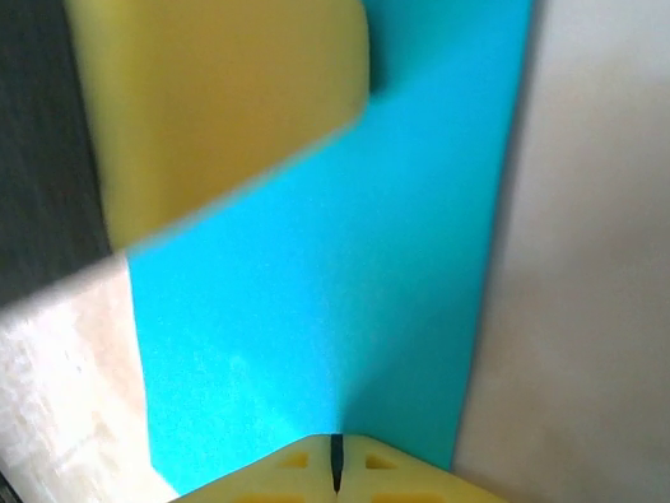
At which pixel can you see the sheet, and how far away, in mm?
(349,282), 83 mm

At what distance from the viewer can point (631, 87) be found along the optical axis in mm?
50

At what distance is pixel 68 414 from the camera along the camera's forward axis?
210mm

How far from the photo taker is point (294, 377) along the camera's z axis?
10.0 centimetres

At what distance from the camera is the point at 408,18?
0.06m

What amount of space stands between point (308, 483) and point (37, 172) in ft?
0.18

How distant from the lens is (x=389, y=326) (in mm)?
79

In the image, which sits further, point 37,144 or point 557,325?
point 557,325

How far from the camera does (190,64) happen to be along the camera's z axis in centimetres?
4.3

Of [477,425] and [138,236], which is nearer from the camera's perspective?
[138,236]

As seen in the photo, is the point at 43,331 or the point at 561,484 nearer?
the point at 561,484

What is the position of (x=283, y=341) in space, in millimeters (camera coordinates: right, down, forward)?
(-10, 18, 100)

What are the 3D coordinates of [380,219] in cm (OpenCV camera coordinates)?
(0.7, -0.5, 7.5)

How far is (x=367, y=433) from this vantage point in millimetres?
88

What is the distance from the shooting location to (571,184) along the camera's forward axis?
0.06 metres

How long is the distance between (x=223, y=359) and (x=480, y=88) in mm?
84

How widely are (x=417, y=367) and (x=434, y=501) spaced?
19 millimetres

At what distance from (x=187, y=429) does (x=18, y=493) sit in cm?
30.7
